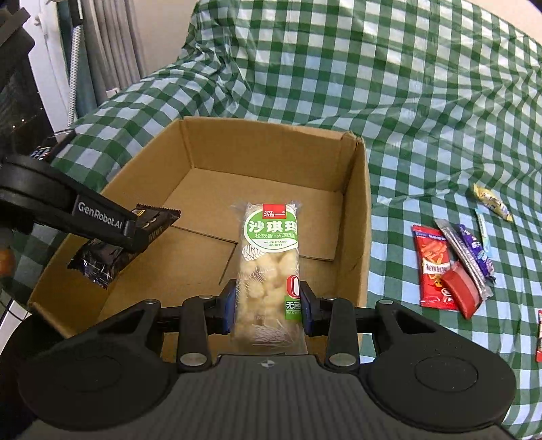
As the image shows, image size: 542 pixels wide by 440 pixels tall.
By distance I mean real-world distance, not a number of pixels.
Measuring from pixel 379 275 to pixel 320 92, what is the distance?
1.379 ft

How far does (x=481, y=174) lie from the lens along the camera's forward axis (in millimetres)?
383

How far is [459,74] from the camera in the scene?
1.214 ft

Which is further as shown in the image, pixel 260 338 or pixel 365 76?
pixel 365 76

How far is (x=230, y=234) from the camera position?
328 millimetres

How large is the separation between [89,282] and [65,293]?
3.7cm

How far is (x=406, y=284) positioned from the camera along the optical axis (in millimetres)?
296

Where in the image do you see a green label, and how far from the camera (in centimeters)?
(271, 244), 15.1 centimeters

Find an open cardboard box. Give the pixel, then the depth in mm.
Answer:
(271, 152), 359 mm

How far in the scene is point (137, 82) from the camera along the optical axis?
1.402 ft

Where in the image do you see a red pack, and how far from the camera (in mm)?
(434, 267), 301 mm

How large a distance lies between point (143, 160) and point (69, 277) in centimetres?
17.7

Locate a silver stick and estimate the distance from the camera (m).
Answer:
[461,257], 0.302 m

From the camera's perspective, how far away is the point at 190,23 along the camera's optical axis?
1.747 feet

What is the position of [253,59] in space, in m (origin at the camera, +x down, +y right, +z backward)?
(-0.397, -0.035, -0.507)

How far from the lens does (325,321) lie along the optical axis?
0.09 metres

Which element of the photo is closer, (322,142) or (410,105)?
(322,142)

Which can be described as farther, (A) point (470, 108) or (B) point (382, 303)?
(A) point (470, 108)

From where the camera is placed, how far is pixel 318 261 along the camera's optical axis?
0.30m

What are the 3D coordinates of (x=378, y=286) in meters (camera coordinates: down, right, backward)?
(0.078, 0.141, -0.298)

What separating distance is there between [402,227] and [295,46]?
0.46m
